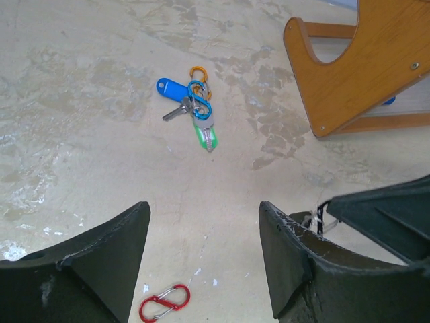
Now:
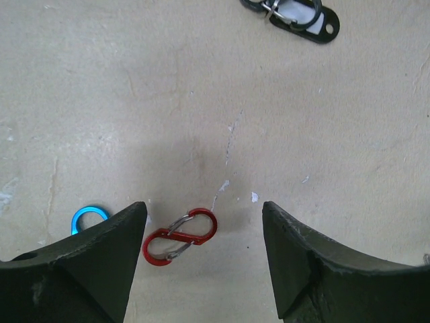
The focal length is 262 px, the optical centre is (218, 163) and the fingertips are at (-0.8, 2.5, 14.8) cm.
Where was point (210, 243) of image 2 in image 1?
[183, 311]
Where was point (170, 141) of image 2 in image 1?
[170, 239]
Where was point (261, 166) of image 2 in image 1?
[220, 262]
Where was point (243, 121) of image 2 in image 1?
[213, 233]
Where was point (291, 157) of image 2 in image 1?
[238, 259]
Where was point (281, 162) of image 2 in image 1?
[232, 261]
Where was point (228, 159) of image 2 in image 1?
[202, 255]
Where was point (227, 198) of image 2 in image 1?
[198, 280]
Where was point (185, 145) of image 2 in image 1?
[178, 243]
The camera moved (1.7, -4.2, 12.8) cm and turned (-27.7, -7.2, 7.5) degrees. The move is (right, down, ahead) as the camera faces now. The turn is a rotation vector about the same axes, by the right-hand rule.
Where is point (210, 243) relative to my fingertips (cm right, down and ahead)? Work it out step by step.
Same point in image 1: (183, 311)
Lens distortion: small
Without the rotation = (183, 311) rotated by (27.7, 7.2, -7.5) degrees = (228, 172)
Disparity in y = 172 - 243 = -71 px
Pixels from centre = 172 - 163 = 9 px
Depth = (focal length · move down - pixels from centre · move ahead) / disparity = (262 · (-4.2) - 9 · 12.8) / (-71) = (-1100.4 - 115.2) / (-71) = -1215.6 / (-71) = 17.1 cm
Right of the camera = (x - centre x) · depth / focal length = (210 - 218) · 17.1 / 262 = -0.5 cm
Down from the camera = (y - centre y) · depth / focal length = (243 - 163) · 17.1 / 262 = 5.2 cm
From the fingertips = (right, down, depth) - fingertips = (-0.5, 5.2, 17.1) - (-0.8, 2.5, 14.8) = (0.3, 2.7, 2.3) cm
Would closing now pinch that exact spot? no
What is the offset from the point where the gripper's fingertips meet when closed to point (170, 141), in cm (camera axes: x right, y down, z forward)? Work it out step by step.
Same point in image 1: (170, 239)
Lens distortion: small
Without the rotation = (170, 239) rotated by (27.7, 7.2, -7.5) degrees = (206, 113)
Disparity in x = 206 - 170 = 36 px
Pixels from centre = 206 - 218 = -12 px
Depth = (focal length · move right - pixels from centre · move ahead) / disparity = (262 · 1.7 - (-12) · 12.8) / 36 = (445.4 - (-153.6)) / 36 = 599 / 36 = 16.6 cm
Right of the camera = (x - centre x) · depth / focal length = (170 - 218) · 16.6 / 262 = -3.0 cm
Down from the camera = (y - centre y) · depth / focal length = (141 - 163) · 16.6 / 262 = -1.4 cm
From the fingertips = (right, down, depth) - fingertips = (-3.0, -1.4, 16.6) - (-0.8, 2.5, 14.8) = (-2.2, -3.9, 1.8) cm
Would closing now pinch that exact spot? no
